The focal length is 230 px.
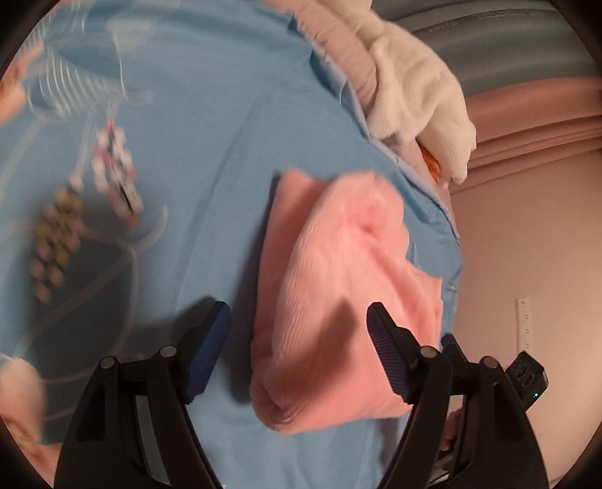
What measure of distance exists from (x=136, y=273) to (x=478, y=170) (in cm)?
176.6

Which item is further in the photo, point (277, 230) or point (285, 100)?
point (285, 100)

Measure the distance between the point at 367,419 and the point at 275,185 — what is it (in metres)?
0.272

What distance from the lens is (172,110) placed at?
0.120 metres

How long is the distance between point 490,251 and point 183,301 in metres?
1.574

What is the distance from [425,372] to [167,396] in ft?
0.280

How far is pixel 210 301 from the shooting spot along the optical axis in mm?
120

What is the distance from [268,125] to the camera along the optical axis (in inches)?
7.36

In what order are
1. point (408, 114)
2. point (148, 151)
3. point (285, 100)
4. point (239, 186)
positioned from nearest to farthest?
1. point (148, 151)
2. point (239, 186)
3. point (285, 100)
4. point (408, 114)

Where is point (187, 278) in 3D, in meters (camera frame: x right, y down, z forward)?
(-0.062, 0.018, 0.113)

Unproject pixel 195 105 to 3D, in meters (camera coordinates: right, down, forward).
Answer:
(-0.079, -0.104, 0.134)

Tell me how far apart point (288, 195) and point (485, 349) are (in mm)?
1357

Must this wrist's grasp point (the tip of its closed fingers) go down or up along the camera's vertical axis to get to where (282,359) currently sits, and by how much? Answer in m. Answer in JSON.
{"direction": "down", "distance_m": 0.025}

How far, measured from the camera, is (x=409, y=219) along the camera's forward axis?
467mm

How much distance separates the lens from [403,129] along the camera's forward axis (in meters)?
0.384

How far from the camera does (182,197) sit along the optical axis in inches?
4.69

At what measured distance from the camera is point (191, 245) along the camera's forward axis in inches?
4.68

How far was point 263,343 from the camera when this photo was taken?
12.8cm

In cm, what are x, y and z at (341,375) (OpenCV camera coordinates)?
(2.3, 7.6, 11.9)

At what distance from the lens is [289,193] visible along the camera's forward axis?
0.168m

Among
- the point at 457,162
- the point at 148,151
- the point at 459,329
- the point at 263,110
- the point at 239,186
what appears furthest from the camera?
the point at 459,329

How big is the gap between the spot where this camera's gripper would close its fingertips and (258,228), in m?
0.062

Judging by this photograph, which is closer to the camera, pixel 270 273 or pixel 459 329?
pixel 270 273

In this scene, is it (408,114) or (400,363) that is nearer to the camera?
(400,363)

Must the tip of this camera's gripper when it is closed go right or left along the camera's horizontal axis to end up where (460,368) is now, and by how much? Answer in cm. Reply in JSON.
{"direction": "right", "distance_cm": 6.4}

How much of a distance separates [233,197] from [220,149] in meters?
0.038

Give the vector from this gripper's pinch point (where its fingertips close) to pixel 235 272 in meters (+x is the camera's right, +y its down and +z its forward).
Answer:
(-0.040, -0.018, 0.006)
